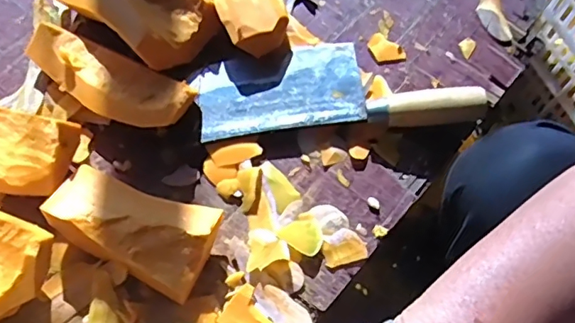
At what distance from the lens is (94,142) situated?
17.90 inches

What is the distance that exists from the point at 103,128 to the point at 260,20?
0.536 feet

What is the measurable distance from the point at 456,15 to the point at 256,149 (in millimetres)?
237

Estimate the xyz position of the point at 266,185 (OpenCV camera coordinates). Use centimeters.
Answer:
(-1.7, 2.1, 44.2)

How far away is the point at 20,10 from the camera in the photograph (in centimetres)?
51.1

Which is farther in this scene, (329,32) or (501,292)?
(329,32)

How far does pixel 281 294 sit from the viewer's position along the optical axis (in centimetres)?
40.7

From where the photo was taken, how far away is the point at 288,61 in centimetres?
49.0

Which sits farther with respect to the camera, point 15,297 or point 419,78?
point 419,78

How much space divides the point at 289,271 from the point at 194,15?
0.241 metres

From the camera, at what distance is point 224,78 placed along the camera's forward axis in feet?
1.576

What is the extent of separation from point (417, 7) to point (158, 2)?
0.791 feet

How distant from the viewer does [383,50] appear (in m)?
0.500

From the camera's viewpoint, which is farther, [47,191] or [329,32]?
[329,32]

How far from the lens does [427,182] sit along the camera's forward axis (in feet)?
1.464

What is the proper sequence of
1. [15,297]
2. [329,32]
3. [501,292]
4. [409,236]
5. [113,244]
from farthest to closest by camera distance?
[409,236] > [329,32] > [113,244] > [15,297] > [501,292]

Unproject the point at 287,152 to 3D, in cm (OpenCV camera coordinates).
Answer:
(0.1, -0.7, 45.8)

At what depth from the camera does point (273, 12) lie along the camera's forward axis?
476 mm

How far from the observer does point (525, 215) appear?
0.964 ft

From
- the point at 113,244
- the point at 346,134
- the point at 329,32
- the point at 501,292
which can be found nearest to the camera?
the point at 501,292

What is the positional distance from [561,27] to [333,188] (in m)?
0.469

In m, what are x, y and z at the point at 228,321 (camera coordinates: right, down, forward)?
(-0.045, 0.121, 0.393)

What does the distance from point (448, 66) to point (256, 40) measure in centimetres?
17.7
